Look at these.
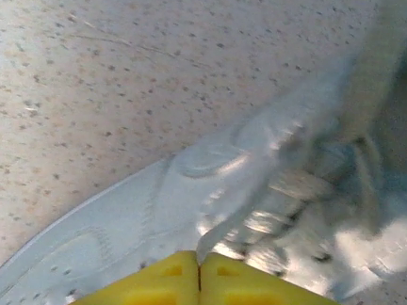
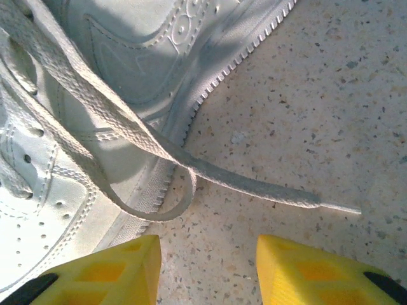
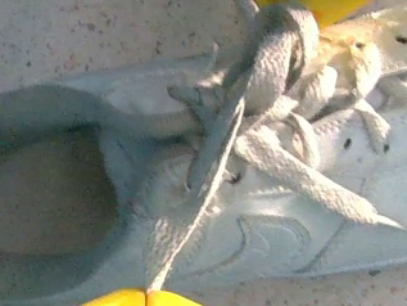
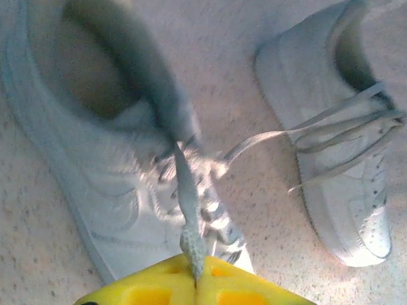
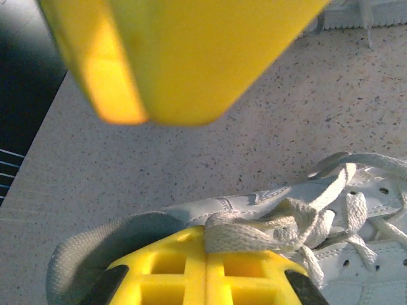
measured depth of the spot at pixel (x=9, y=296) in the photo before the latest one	19.2 centimeters
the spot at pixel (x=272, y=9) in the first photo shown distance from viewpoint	23.6 centimeters
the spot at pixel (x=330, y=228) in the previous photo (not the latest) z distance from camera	33.7 centimeters
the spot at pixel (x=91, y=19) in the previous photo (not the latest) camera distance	17.8 centimeters
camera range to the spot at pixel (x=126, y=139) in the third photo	14.4 centimeters
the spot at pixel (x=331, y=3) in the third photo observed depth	14.6 centimeters
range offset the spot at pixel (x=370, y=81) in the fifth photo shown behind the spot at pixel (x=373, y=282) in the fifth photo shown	9.3 centimeters
